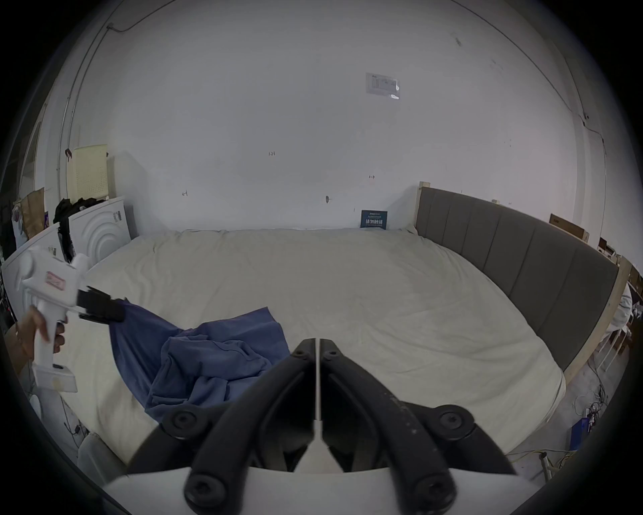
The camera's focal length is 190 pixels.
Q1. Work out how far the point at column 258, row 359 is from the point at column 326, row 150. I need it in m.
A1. 1.082 m

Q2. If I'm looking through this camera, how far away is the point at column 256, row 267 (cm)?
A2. 65.4 cm

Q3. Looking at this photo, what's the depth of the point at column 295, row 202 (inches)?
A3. 44.1 in

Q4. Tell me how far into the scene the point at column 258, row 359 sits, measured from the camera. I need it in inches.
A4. 12.3 in

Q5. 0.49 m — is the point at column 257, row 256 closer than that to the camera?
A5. nope

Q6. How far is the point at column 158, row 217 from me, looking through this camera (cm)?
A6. 107.6 cm

